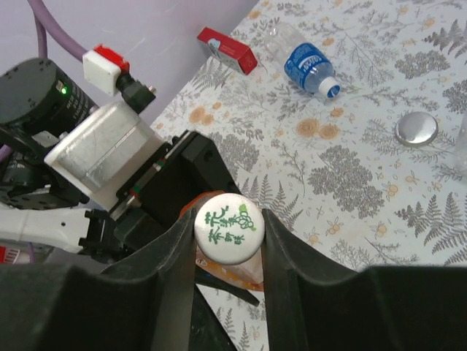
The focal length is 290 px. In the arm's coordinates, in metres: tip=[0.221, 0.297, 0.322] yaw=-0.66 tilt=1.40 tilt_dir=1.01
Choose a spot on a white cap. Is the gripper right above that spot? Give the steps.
White cap: at (229, 222)
Going straight down, the gripper lands at: (345, 288)
Offset right in the image ≈ 0.012 m, ignoring height (the point only appears left of the landing spot because of the viewpoint)
Offset up in the image ≈ -0.012 m, ignoring height (the point only appears above the landing spot because of the viewpoint)
Image right, in the arm's axes = (cos(yaw), sin(yaw)) = (cos(-0.66), sin(-0.66)) = (0.790, -0.613)
Image up, in the arm's axes = (-sin(yaw), cos(yaw)) = (0.613, 0.790)
Move = offset right × image right + offset up × image up = 0.012 × (0.790, -0.613) + (-0.012) × (0.613, 0.790) = (0.002, -0.017) m
New position = tip + move = (0.221, 0.297) + (0.002, -0.017) = (0.223, 0.280) m
Length of the move = √(0.002² + (-0.017)²) = 0.017 m
Lined up (within 0.02 m)? 0.017 < 0.02, so yes
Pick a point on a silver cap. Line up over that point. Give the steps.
Silver cap: at (417, 128)
Going straight down, the gripper lands at: (345, 288)
Offset right in the image ≈ 0.139 m
Offset up in the image ≈ 0.204 m
Image right, in the arm's axes = (cos(yaw), sin(yaw)) = (cos(-0.66), sin(-0.66)) = (0.790, -0.613)
Image up, in the arm's axes = (-sin(yaw), cos(yaw)) = (0.613, 0.790)
Move = offset right × image right + offset up × image up = 0.139 × (0.790, -0.613) + 0.204 × (0.613, 0.790) = (0.235, 0.076) m
New position = tip + move = (0.221, 0.297) + (0.235, 0.076) = (0.456, 0.373) m
Length of the move = √(0.235² + 0.076²) = 0.247 m
Lined up already (within 0.02 m)? 0.247 ≥ 0.02, so no
